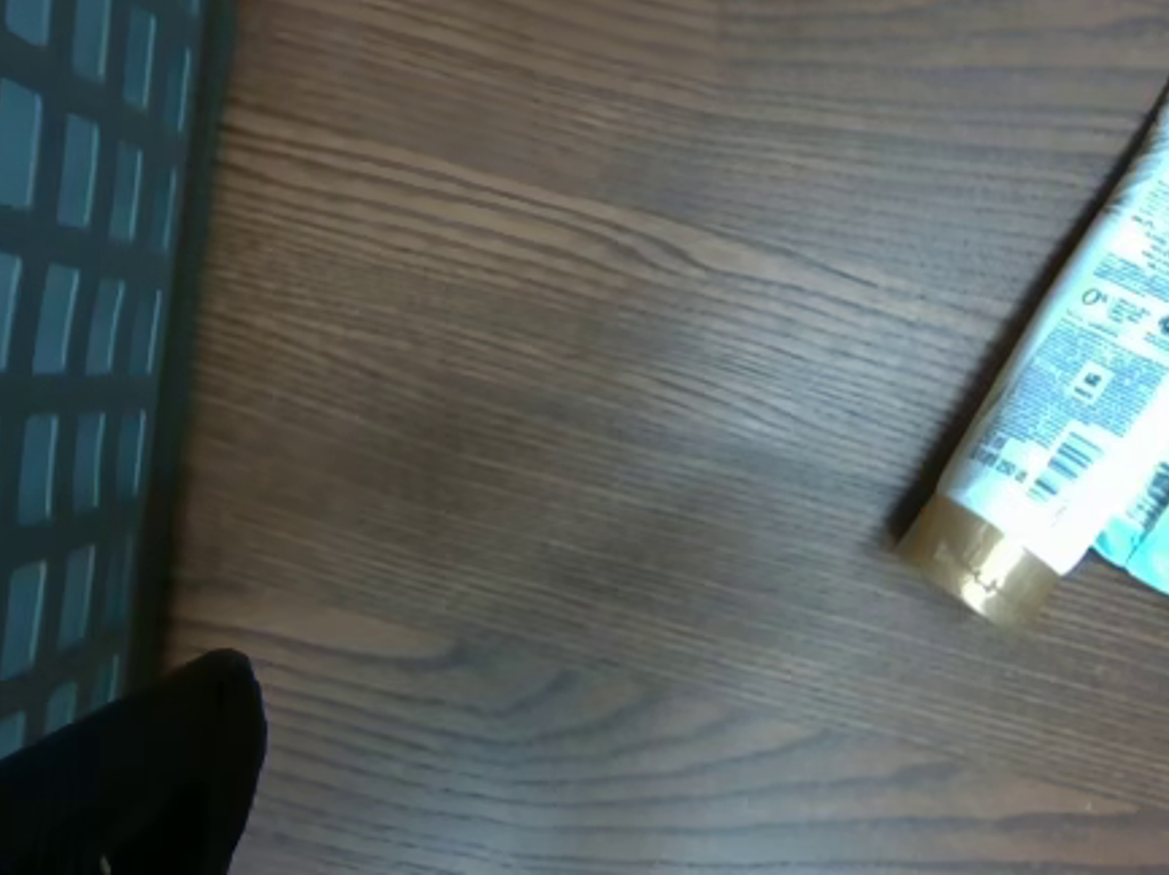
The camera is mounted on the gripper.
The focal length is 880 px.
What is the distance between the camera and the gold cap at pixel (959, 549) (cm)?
about 27.7 centimetres
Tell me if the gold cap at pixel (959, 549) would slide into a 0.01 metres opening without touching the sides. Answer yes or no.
no
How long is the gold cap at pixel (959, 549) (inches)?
about 1.8 inches
